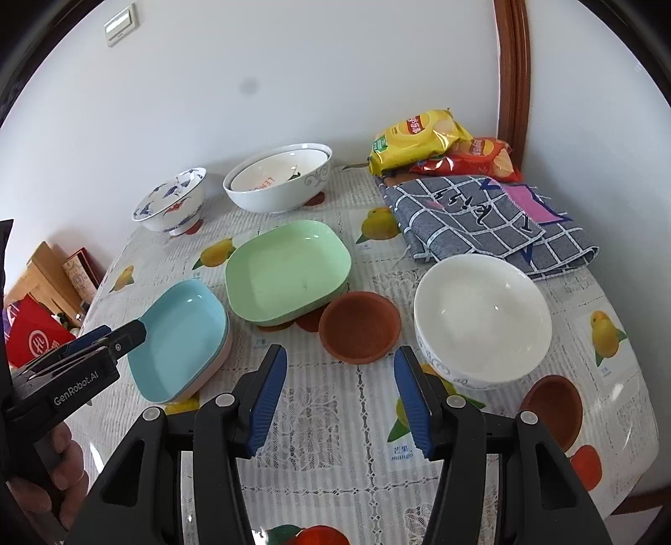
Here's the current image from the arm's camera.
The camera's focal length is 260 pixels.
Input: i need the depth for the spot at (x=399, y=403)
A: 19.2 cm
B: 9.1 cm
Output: A
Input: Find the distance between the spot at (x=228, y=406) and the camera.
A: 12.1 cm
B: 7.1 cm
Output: B
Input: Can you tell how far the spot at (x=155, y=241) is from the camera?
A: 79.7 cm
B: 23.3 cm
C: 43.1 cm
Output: C
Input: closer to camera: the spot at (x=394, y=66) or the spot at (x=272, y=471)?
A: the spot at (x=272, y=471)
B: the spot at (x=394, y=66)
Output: A
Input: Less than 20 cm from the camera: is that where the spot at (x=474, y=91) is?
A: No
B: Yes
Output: A
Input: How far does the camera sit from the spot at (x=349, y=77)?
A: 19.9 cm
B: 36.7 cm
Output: B
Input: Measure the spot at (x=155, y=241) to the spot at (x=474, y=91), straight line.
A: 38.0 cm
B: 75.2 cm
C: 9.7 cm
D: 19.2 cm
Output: B
